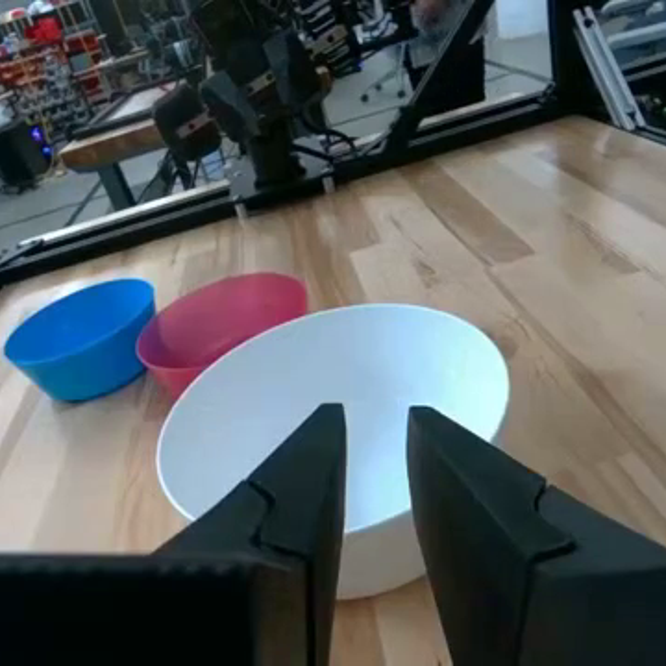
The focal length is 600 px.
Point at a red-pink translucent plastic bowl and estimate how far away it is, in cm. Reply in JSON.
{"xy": [221, 319], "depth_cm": 47.2}
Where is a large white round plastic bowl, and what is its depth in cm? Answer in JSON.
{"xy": [376, 376], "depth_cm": 32.5}
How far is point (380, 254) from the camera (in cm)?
55.2
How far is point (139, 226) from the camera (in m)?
0.796
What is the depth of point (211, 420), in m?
0.311
